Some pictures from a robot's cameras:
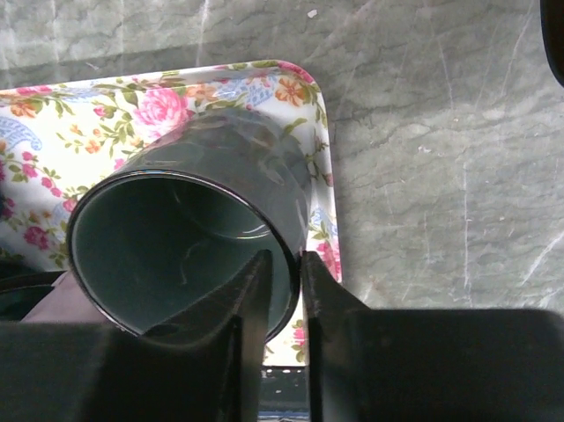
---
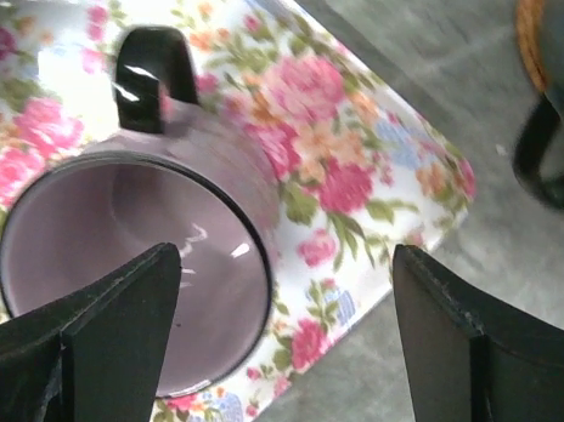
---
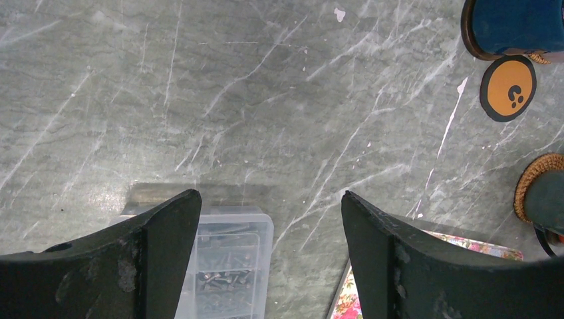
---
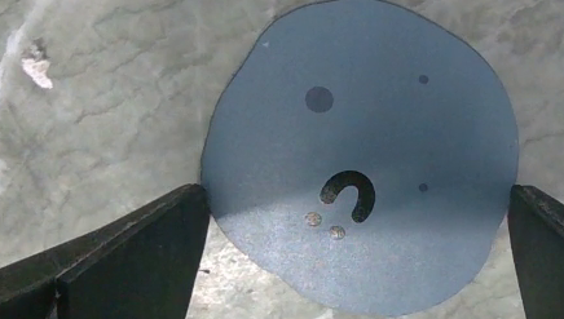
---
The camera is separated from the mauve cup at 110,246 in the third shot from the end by 0.228 meters.
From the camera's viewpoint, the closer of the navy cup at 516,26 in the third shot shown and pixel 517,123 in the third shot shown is the navy cup at 516,26 in the third shot shown.
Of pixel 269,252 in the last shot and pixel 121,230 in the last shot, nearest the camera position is pixel 121,230 in the last shot.
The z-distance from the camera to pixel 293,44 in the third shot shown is 0.268 meters.
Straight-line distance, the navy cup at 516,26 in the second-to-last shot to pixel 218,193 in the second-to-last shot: 0.327 meters.
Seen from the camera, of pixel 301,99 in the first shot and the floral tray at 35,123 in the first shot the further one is the floral tray at 35,123 in the first shot.
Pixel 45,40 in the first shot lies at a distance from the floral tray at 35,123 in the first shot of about 0.048 meters.
